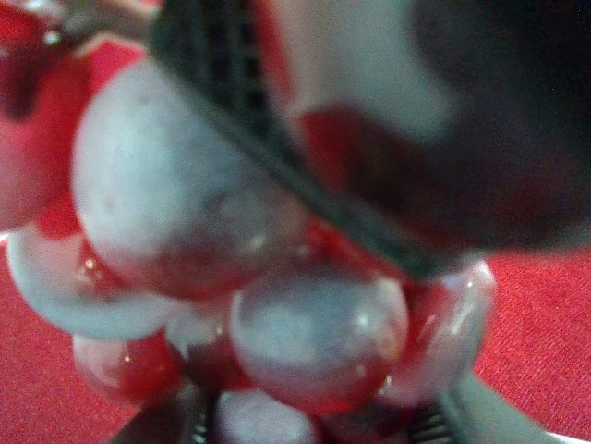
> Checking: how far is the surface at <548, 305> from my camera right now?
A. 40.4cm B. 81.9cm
A
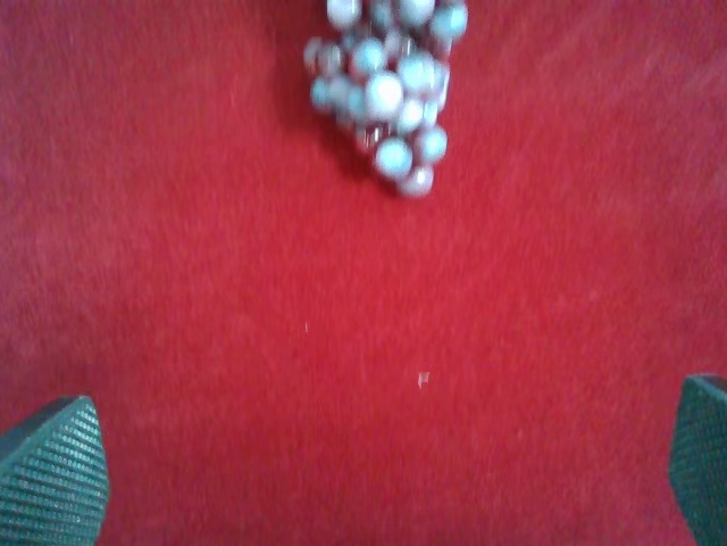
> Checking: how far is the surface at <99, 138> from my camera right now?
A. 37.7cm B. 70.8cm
A
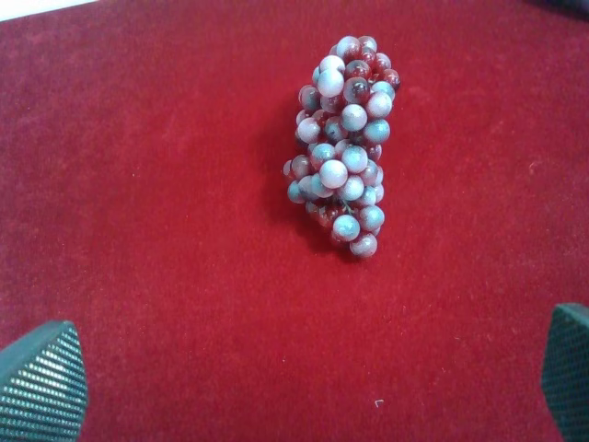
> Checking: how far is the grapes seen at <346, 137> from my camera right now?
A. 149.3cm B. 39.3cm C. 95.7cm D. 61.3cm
B
